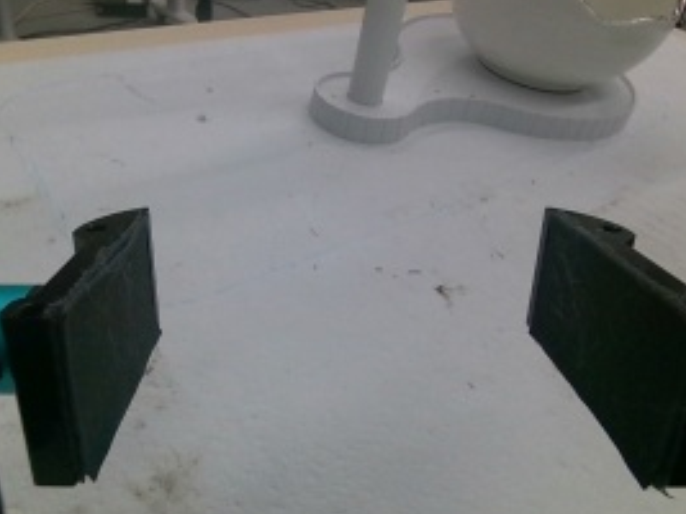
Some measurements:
Range to the spot at pixel column 484, row 124 (inches)? Leave out the unit.
Answer:
13.6
Kindly provide the distance between the spot at pixel column 492, row 116 and the white bowl near column 561, row 8. Measure in inches. Leave out the unit.
Answer:
2.6
